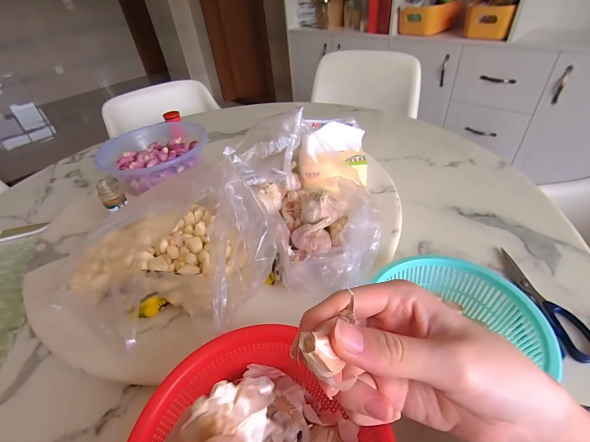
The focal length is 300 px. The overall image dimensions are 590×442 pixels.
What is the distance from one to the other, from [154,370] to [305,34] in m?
2.045

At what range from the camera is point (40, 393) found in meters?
0.374

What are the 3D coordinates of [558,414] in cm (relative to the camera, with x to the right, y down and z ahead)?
(12.4, 9.1, 14.0)

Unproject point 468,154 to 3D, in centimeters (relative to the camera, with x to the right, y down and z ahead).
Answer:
(41.5, -16.0, 70.9)

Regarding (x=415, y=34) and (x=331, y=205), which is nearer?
(x=331, y=205)

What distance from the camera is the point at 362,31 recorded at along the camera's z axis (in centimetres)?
167.2

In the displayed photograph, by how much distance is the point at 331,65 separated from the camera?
1.221m

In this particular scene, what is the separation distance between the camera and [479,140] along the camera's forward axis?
147.5 cm

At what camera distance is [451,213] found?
0.566m

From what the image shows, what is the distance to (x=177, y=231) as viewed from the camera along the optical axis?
1.585ft

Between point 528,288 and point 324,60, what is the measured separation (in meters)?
1.152

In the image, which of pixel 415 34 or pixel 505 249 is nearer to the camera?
pixel 505 249

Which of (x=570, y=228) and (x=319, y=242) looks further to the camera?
(x=570, y=228)

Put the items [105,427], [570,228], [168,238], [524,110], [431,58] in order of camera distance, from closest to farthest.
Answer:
[105,427], [168,238], [570,228], [524,110], [431,58]

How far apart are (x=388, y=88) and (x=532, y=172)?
0.879 m

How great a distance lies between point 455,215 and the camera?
561 millimetres

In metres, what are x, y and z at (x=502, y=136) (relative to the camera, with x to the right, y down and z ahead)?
(0.983, -0.403, 1.408)

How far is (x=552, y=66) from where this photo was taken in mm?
1166

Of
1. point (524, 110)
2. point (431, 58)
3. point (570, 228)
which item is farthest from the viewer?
point (431, 58)

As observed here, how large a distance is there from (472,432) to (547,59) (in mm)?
1550

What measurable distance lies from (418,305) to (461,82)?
158.8 cm

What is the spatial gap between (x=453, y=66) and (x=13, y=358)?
1755mm

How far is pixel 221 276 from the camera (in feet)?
1.142
